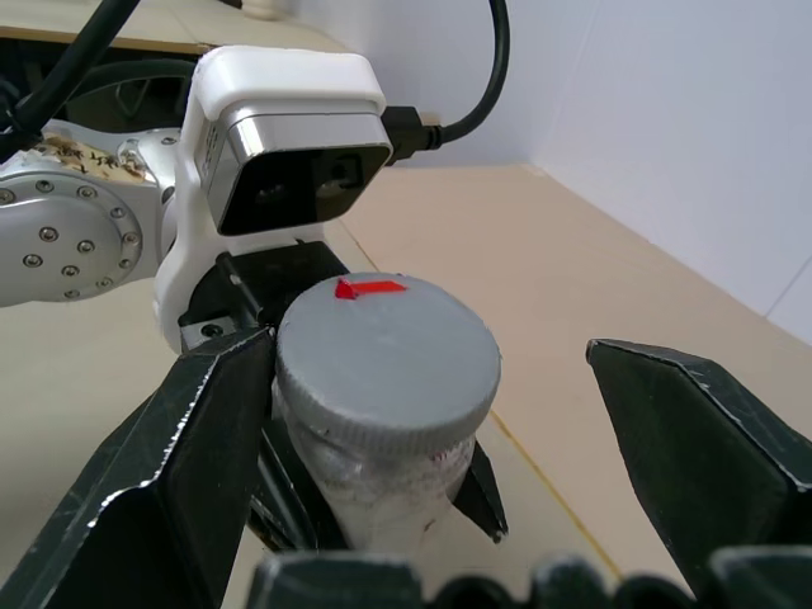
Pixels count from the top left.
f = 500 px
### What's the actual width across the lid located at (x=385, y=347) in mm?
44

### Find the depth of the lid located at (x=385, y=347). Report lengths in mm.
99

